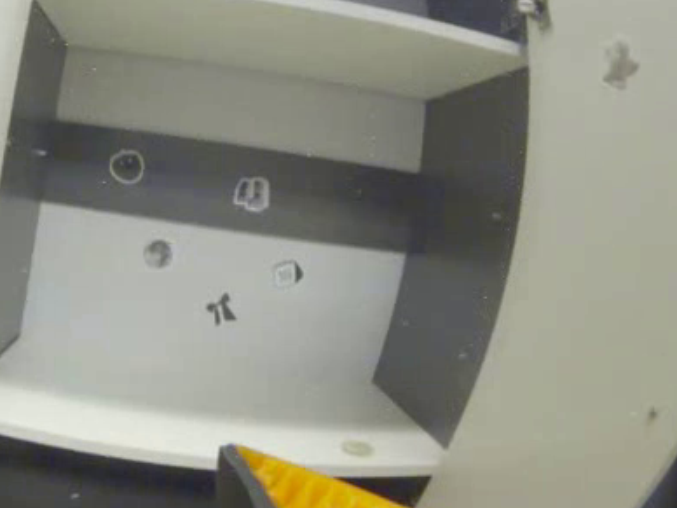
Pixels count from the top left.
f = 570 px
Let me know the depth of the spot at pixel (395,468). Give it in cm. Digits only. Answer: 53.7
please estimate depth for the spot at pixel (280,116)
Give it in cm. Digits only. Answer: 73.8
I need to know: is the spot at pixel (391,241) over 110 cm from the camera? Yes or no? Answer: No
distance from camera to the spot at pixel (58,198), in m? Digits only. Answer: 0.672
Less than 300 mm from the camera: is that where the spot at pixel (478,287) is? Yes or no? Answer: No
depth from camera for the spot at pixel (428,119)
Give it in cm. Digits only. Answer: 78.2
